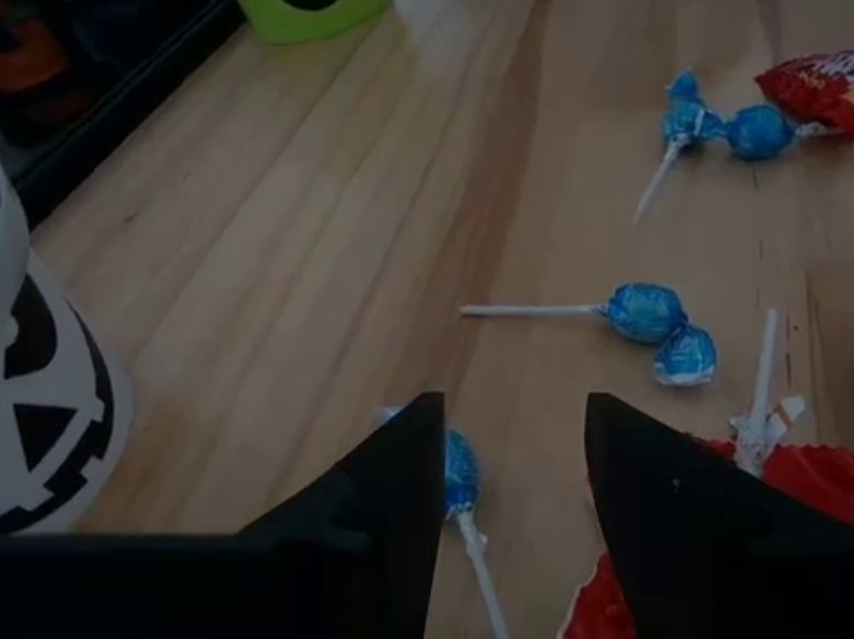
> Is the small blue-wrapped lollipop at <642, 311> beyond where the jaws end up after a 0.05m advance along their pointing direction?
Yes.
> Is the white stick at <463, 516> beyond where the jaws end up after a 0.05m advance along their pointing direction?
No.
> Across and up/down, how far is the white stick at <463, 516> from where the TCP is pointing, in m? A rough figure will do.
Depth aside, aligning with the white stick at <463, 516> needs a move of 0.01m left and 0.05m down.
